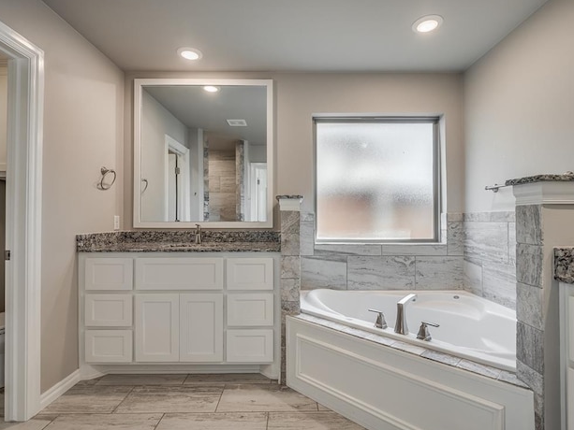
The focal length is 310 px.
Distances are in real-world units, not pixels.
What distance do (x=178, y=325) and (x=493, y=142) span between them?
255 cm

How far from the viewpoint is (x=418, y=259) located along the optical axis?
2.53m

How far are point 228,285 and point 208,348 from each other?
44cm

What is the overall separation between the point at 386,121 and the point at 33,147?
252 centimetres

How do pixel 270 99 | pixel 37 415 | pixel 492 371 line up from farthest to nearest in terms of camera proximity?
1. pixel 270 99
2. pixel 37 415
3. pixel 492 371

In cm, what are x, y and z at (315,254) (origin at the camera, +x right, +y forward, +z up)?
(24, 257, -33)

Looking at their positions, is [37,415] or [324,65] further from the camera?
[324,65]

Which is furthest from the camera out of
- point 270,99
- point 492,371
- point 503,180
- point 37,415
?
point 270,99

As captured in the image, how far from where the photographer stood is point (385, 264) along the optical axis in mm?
2532

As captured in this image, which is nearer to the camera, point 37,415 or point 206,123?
point 37,415

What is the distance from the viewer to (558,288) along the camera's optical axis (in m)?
1.13

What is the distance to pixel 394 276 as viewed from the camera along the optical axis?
2.52m

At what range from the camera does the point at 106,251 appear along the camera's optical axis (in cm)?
208

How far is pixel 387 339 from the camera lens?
1.59 m

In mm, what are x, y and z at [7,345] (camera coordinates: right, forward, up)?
(-1509, 1672, -706)

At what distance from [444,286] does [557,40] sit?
70.1 inches

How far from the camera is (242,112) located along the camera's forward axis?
2594 millimetres

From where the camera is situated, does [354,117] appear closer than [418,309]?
No

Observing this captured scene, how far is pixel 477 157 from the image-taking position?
2376 millimetres

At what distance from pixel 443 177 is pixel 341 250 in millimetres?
1098

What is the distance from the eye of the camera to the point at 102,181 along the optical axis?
2.34 m

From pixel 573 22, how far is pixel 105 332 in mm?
3291

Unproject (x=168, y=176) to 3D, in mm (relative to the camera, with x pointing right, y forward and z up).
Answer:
(-1011, 2615, 331)
